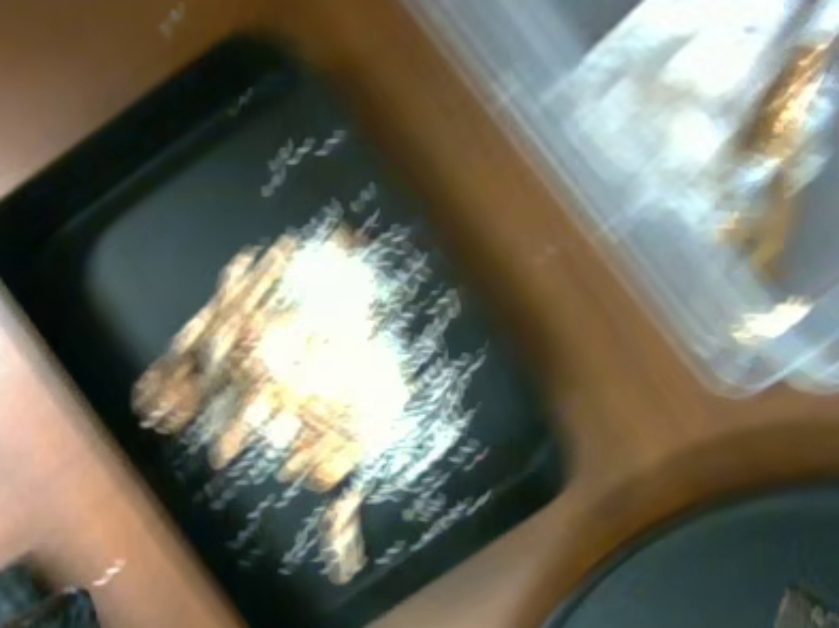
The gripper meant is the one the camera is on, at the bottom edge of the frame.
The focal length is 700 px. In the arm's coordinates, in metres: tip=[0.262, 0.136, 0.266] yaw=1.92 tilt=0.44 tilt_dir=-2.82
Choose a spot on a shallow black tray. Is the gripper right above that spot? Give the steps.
Shallow black tray: pixel (112, 238)
Spot straight below the gripper: (432, 434)
Offset right in the image ≈ -0.172 m
Offset up in the image ≈ 0.104 m
Image right, in the arm's axes = (cos(yaw), sin(yaw)) = (cos(1.92), sin(1.92)) = (-0.342, 0.940)
Image up, in the arm's axes = (-sin(yaw), cos(yaw)) = (-0.940, -0.342)
Move = offset right × image right + offset up × image up = -0.172 × (-0.342, 0.940) + 0.104 × (-0.940, -0.342) = (-0.039, -0.197) m
Goal = tip + move = (0.262, 0.136) + (-0.039, -0.197) = (0.223, -0.061) m
Length of the move = √((-0.039)² + (-0.197)²) = 0.201 m
Lined up (within 0.02 m)? 0.201 ≥ 0.02, so no
